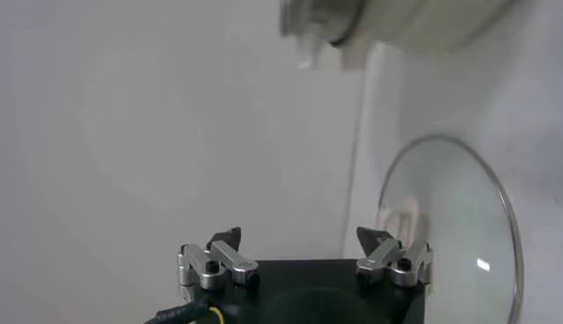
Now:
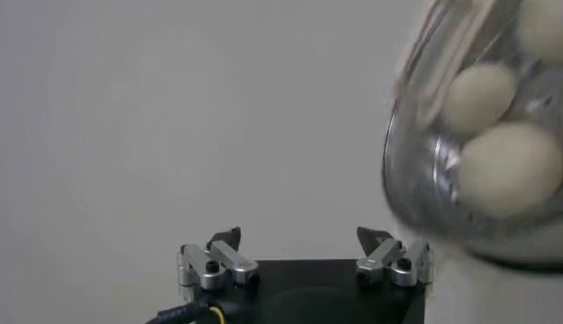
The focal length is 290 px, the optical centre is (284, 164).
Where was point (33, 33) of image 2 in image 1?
out of view
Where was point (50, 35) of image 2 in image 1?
out of view
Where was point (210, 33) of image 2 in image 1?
out of view
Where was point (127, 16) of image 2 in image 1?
out of view
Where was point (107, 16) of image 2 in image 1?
out of view
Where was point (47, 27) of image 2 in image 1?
out of view
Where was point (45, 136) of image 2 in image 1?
out of view
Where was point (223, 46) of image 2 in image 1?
out of view
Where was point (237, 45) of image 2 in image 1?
out of view
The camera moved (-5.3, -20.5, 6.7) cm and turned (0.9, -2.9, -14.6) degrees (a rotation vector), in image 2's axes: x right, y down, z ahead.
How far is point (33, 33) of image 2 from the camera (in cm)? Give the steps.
In image 1: out of view, so can't triangulate
Depth by eye ≈ 48.0 cm
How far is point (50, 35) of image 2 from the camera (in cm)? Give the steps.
In image 1: out of view, so can't triangulate
Depth by eye ≈ 47.8 cm
